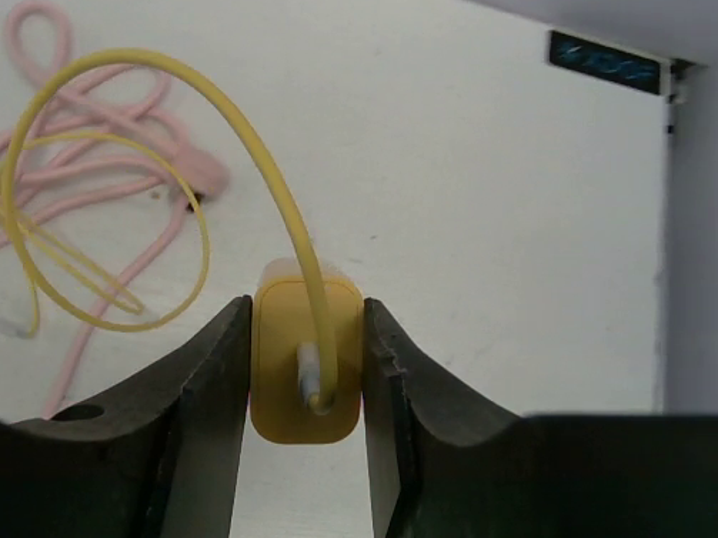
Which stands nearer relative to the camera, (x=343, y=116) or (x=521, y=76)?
(x=343, y=116)

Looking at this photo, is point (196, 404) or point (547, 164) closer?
point (196, 404)

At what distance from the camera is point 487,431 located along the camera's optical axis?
70 millimetres

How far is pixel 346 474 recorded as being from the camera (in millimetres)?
375

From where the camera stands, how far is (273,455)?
0.366 meters

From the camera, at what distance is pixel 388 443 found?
0.292ft

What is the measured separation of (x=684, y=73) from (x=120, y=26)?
0.478 metres

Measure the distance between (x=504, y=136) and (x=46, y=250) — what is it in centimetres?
34.4

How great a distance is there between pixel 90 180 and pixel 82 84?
6.7 centimetres

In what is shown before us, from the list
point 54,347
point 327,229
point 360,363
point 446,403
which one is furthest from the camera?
point 327,229

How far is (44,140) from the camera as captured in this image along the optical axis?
354mm

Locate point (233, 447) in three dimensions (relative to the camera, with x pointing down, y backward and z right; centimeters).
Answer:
(3.8, -12.1, -2.7)

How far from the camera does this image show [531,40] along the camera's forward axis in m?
0.463

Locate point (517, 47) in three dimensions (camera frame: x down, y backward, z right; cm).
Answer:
(-18.3, -45.9, 13.0)

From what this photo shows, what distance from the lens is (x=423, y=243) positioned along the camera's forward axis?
1.355ft

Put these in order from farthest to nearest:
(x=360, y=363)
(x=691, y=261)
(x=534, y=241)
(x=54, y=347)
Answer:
1. (x=691, y=261)
2. (x=534, y=241)
3. (x=54, y=347)
4. (x=360, y=363)

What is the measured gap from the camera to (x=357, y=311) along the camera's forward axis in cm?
13.6

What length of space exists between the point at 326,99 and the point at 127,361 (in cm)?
23.2

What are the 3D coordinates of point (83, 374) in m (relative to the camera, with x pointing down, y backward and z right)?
(0.067, -0.345, -0.174)

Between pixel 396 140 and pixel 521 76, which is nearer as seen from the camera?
pixel 396 140

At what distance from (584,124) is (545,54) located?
0.067 meters

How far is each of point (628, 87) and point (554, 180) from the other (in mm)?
117

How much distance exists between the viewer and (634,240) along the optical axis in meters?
0.455
